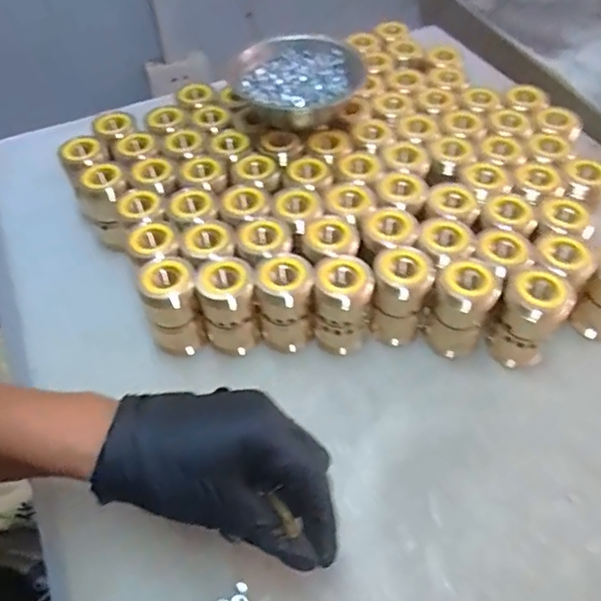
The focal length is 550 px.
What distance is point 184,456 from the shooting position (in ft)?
0.889

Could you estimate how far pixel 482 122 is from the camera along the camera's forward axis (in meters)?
0.516

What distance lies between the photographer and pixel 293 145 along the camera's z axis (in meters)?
0.493

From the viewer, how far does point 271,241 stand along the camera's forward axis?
0.418 meters

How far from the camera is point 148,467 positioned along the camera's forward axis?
26.8 cm

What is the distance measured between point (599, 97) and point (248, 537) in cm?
66.9

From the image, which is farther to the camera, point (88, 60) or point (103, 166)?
point (88, 60)

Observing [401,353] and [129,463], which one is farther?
[401,353]

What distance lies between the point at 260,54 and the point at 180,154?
0.452 ft

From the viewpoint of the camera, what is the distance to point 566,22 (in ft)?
2.625

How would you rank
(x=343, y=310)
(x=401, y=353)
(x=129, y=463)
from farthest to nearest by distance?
(x=401, y=353) > (x=343, y=310) > (x=129, y=463)

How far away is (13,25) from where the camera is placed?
436 mm

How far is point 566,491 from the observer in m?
0.362

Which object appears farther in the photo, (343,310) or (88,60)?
(88,60)

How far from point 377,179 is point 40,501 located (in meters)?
0.342

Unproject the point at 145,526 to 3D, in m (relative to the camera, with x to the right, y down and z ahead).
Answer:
(-0.097, 0.141, 0.347)

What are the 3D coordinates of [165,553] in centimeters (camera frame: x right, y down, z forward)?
(-8.1, 15.3, 33.5)

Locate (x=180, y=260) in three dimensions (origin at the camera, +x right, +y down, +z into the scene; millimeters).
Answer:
(-87, -29, 405)

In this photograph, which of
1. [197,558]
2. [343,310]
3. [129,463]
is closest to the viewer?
[129,463]

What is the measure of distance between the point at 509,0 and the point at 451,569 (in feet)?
2.767

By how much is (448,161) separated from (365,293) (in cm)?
17.1

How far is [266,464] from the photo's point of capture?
27.9cm

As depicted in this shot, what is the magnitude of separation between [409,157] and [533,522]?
30.0 cm
